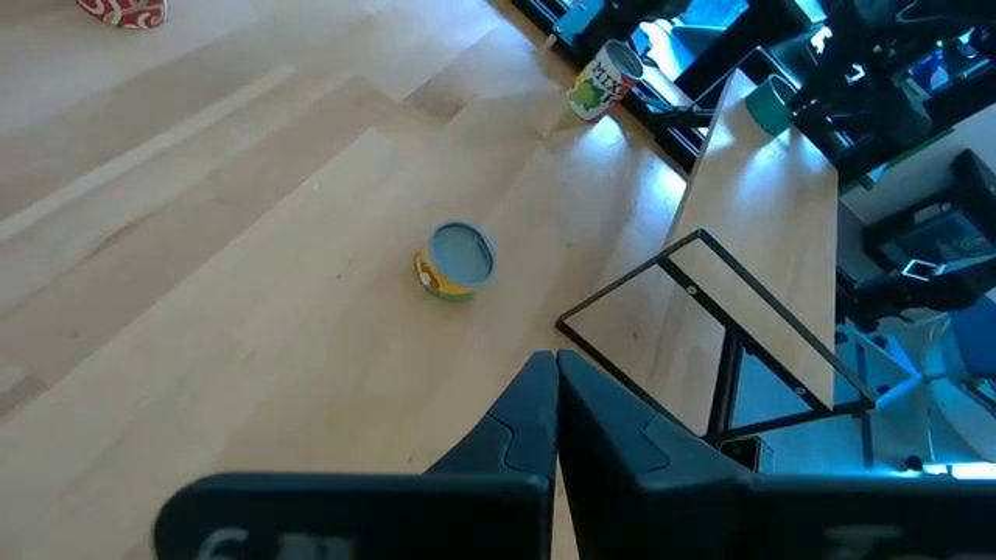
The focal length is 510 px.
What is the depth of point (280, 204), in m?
0.40
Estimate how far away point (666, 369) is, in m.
0.55
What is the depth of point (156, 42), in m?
0.41
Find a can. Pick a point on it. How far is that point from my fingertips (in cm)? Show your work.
Where the fingertips would meet: pixel (549, 373), depth ~ 11.0 cm
Can: pixel (610, 75), depth ~ 62.0 cm
Ahead = object depth - fingertip depth = 62.0 - 11.0 = 51.0 cm
Right of the fingertips ~ 12.4 cm
Down from the fingertips ~ -27.9 cm
Straight-line distance = sqrt(ahead**2 + right**2 + down**2) = sqrt(51.0**2 + 12.4**2 + (-27.9)**2) = 59.4 cm
